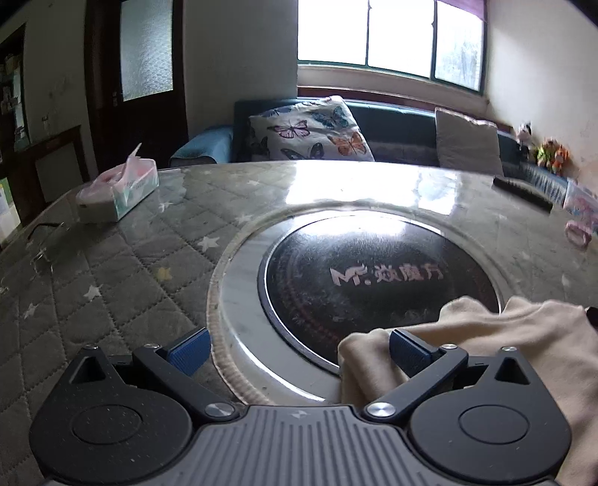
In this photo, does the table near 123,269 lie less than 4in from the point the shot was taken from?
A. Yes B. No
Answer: B
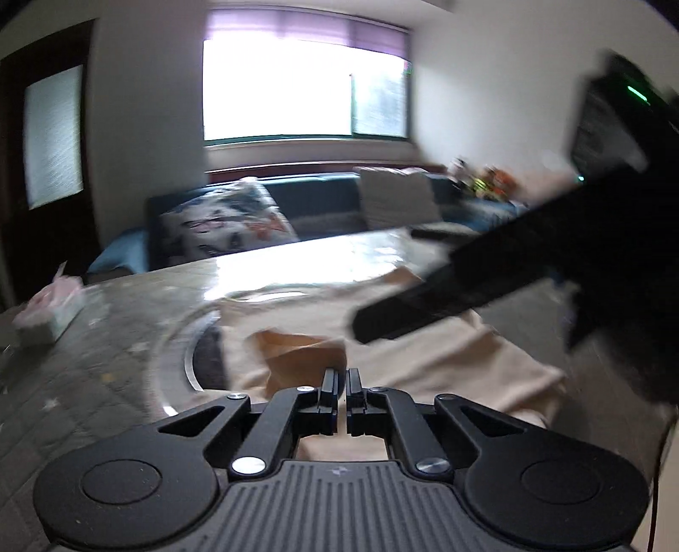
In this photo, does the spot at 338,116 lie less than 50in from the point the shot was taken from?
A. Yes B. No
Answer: B
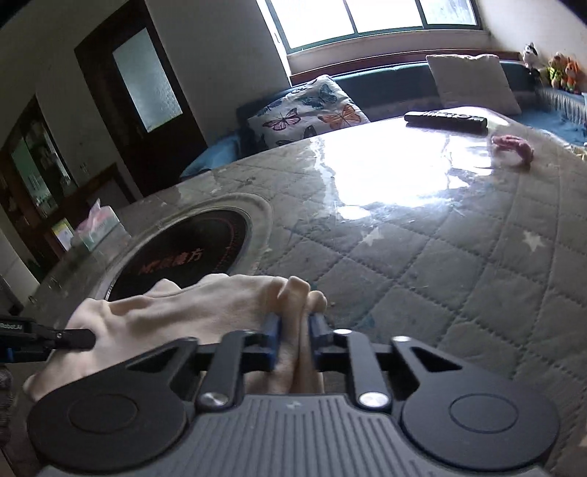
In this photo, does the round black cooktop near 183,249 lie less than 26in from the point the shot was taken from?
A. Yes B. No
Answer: A
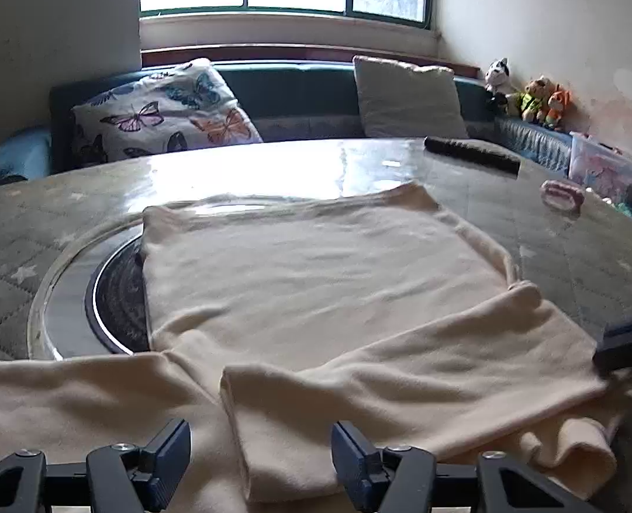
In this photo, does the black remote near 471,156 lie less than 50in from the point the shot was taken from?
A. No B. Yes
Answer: B
